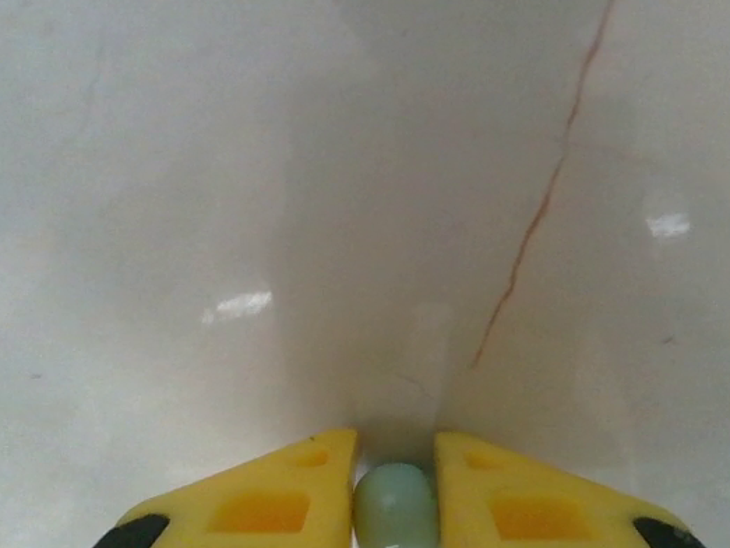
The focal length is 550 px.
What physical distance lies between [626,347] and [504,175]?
3.1 centimetres

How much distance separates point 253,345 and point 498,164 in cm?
4.6

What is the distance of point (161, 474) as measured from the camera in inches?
4.17

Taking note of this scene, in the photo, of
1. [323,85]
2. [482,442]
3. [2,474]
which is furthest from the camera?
[2,474]

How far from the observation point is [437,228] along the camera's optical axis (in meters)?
0.070

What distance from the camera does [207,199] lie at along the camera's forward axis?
0.072 m

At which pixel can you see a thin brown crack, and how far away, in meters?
(561, 164), 0.063 meters

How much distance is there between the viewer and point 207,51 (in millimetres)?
62

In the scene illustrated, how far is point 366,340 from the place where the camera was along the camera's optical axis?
0.081 m

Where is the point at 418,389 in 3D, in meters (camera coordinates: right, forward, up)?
(0.008, 0.085, -0.018)

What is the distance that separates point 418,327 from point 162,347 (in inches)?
1.61

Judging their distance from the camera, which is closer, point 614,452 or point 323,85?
point 323,85

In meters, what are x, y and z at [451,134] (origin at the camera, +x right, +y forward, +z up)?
(0.010, 0.063, 0.016)

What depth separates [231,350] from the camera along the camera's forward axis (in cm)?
8.6

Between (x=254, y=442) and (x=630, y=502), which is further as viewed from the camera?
(x=254, y=442)

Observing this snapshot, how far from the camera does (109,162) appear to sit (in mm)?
72

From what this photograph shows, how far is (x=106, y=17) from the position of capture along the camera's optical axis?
6.2 centimetres

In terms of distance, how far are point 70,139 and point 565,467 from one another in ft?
0.289
